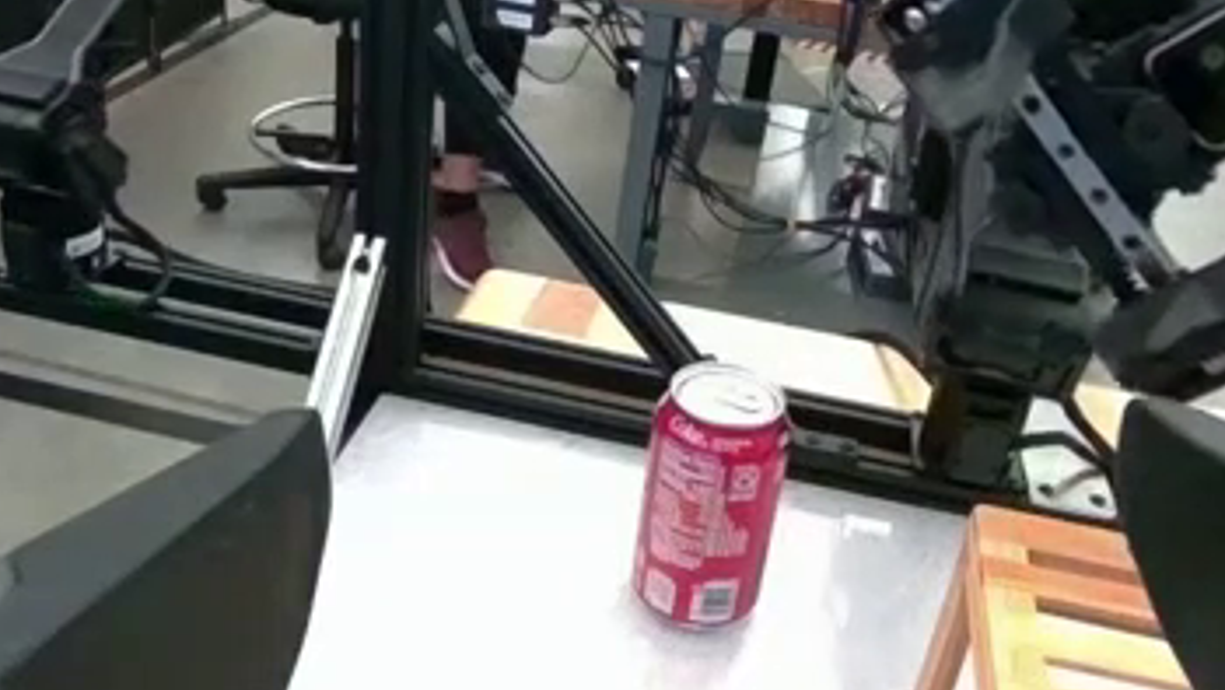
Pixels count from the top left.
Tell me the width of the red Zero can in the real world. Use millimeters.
Approximately 61 mm.
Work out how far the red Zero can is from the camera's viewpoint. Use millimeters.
Approximately 517 mm.
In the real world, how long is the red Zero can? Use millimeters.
Approximately 129 mm.
